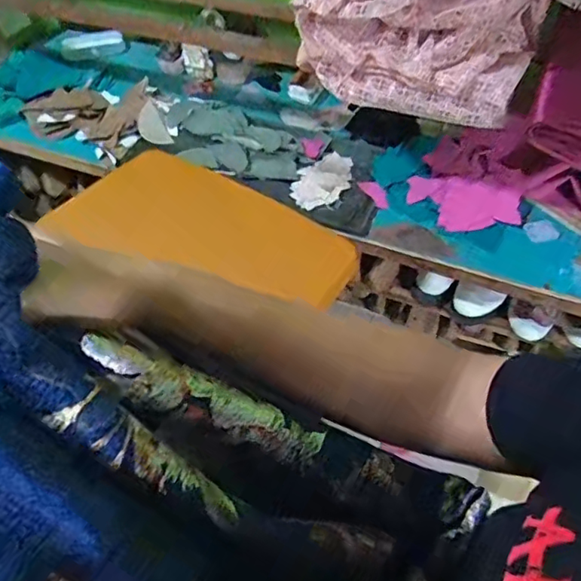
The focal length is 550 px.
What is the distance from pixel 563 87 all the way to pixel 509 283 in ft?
1.069

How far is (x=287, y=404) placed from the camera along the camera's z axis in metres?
0.341

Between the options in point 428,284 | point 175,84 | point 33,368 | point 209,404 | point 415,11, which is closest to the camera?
point 33,368

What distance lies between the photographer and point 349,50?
0.773 meters

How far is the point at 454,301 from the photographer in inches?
44.56

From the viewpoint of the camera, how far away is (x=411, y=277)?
116.9 cm

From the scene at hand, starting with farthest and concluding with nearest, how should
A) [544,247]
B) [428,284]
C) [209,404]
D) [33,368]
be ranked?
1. [428,284]
2. [544,247]
3. [209,404]
4. [33,368]

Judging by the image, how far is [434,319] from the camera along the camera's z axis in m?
1.245

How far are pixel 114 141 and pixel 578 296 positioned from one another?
944 mm

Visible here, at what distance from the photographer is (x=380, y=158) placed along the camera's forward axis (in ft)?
3.564

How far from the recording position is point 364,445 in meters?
0.345

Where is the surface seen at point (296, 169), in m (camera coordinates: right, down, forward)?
(0.012, -0.234, 1.064)

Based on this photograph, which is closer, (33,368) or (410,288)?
(33,368)

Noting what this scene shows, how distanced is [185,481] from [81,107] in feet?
3.774

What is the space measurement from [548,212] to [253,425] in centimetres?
88.8

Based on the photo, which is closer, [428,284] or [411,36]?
[411,36]

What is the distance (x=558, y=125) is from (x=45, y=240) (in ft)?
2.142

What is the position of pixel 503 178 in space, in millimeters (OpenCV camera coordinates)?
(392, -205, 1000)

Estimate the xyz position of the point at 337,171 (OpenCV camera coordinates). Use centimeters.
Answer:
(9.2, -23.4, 107.7)

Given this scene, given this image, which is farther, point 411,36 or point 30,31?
point 30,31

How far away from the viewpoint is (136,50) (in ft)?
4.355

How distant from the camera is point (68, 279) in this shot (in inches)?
10.16

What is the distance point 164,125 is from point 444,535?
40.48 inches
